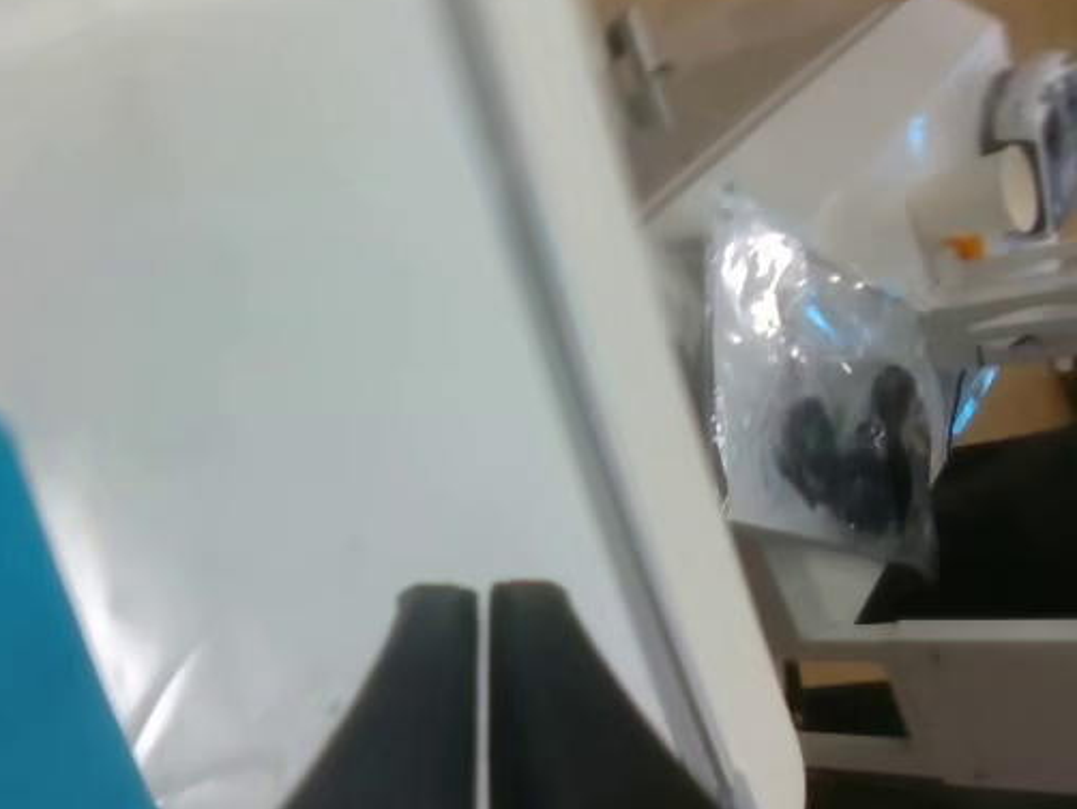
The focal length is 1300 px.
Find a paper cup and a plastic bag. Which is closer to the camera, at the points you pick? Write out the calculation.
Paper cup: pixel (987, 198), depth ≈ 96.3 cm
Plastic bag: pixel (827, 395), depth ≈ 82.5 cm
Compare the depths: 82.5 < 96.3
Closer to the camera: plastic bag
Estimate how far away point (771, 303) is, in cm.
78.6
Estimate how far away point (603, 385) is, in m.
0.439
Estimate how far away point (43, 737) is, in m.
0.255
